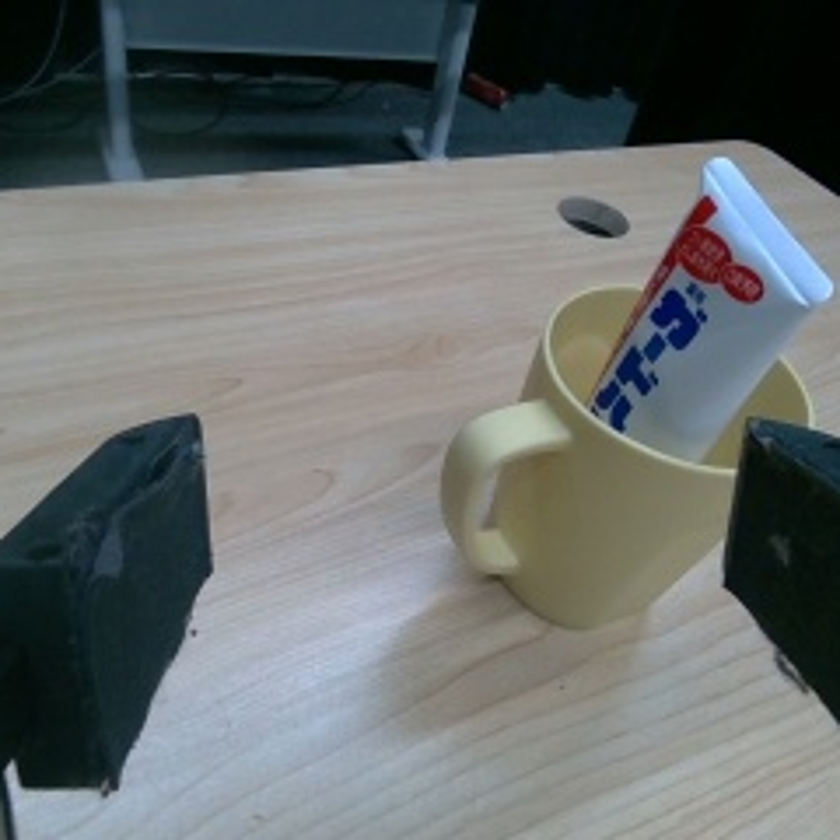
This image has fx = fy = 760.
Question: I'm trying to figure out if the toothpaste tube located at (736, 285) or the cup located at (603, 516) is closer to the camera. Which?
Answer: The toothpaste tube

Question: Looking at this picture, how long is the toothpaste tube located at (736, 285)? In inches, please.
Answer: 2.7in

